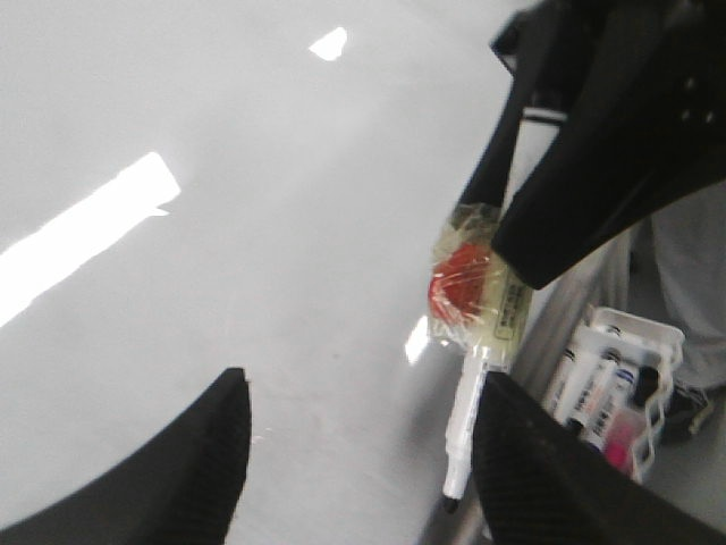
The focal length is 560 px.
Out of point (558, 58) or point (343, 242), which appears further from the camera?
point (343, 242)

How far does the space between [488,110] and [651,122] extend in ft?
0.757

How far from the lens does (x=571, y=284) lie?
1.057 feet

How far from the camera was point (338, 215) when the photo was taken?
27.6cm

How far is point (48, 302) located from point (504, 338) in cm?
15.9

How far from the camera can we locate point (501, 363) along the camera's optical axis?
0.580 feet

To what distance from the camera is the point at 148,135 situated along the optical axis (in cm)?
25.1

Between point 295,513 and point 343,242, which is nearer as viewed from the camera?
point 295,513

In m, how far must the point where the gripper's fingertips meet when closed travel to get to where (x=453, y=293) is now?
0.066

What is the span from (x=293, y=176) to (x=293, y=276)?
55 mm

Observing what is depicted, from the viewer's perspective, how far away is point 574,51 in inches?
6.29

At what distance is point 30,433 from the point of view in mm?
182

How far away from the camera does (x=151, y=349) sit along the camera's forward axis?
0.208m

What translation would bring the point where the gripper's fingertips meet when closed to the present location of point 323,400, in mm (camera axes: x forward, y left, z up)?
(111, 16, -28)

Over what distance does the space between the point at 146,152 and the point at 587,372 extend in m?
0.389

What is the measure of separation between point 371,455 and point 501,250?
4.35 inches

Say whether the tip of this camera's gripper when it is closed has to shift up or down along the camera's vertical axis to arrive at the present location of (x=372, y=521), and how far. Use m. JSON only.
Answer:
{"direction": "down", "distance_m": 0.070}

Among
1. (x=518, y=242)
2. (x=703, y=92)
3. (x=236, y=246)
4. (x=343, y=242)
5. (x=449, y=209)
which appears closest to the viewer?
(x=703, y=92)

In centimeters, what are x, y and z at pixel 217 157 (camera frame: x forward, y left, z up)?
(26.1, 6.8, 4.3)

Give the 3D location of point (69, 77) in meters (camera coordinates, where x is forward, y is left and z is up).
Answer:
(0.248, 0.129, 0.075)

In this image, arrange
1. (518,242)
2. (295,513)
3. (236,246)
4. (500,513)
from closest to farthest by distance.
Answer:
(500,513) → (518,242) → (295,513) → (236,246)

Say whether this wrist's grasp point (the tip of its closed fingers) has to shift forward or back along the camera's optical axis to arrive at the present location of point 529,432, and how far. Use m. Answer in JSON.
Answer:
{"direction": "back", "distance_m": 0.029}

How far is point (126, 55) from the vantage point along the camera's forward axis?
266 millimetres

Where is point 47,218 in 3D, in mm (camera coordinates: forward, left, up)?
(215, 121, 12)

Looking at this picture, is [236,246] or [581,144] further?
[236,246]

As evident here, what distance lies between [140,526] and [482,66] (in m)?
0.364

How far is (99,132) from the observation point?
0.241 metres
